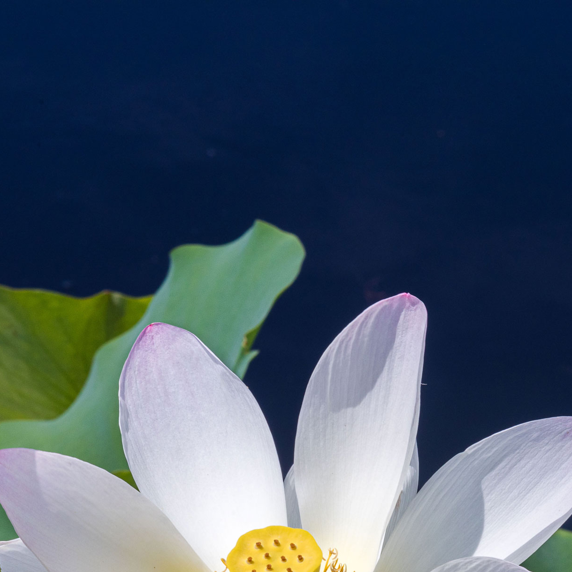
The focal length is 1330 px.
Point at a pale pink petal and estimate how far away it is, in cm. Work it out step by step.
Pixel: (361, 429)
Edges: (341, 558), (392, 296)
Size in the image = √((392 - 341)² + (558 - 296)²) = 267 px
True size ≈ 8.1 cm
Distance from the camera = focal length × true size / size in the image = 1330 × 8.1 / 267 = 40.3 cm
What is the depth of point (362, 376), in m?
0.40
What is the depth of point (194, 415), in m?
0.41
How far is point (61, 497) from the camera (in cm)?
38.3
